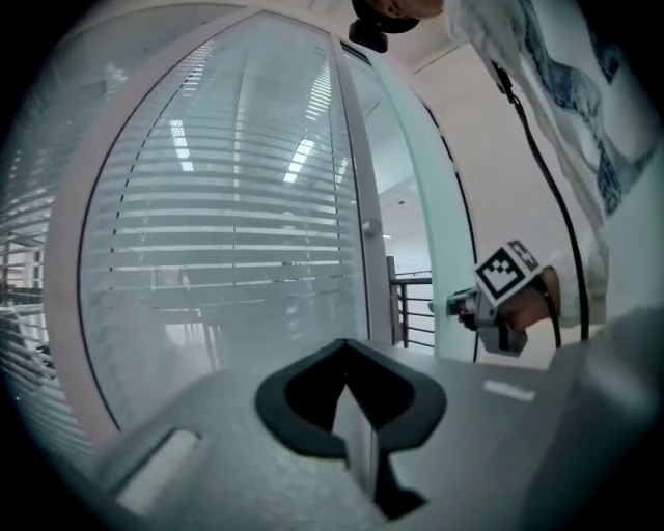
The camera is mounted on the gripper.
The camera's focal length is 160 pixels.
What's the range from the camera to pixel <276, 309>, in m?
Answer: 0.166 m
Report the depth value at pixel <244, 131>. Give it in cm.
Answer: 15.9 cm
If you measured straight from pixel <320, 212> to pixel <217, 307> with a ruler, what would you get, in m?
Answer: 0.170 m
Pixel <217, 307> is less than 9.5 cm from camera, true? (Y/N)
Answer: N
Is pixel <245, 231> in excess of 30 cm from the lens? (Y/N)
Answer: N
